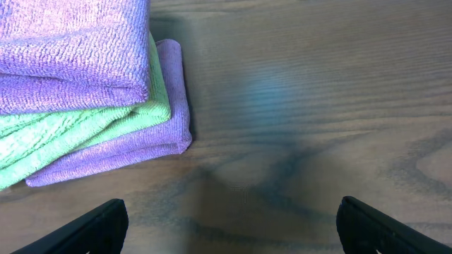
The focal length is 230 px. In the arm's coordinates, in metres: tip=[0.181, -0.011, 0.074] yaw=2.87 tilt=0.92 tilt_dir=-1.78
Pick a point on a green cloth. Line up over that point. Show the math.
Green cloth: at (41, 136)
Spot straight below the gripper: (235, 223)
Gap right in the image ≈ -0.130 m
Gap up in the image ≈ 0.051 m
Image right, in the arm's axes = (cos(yaw), sin(yaw)) = (cos(2.87), sin(2.87)) = (-0.963, 0.268)
Image up, in the arm's axes = (-sin(yaw), cos(yaw)) = (-0.268, -0.963)
Move = gap right · image right + gap up · image up = -0.130 · (-0.963, 0.268) + 0.051 · (-0.268, -0.963) = (0.112, -0.084) m
Goal = tip + move = (0.181, -0.011) + (0.112, -0.084) = (0.293, -0.095) m
Length of the move = √(0.112² + (-0.084)²) = 0.140 m
Lined up before moving (within 0.02 m)? 0.140 ≥ 0.02, so no
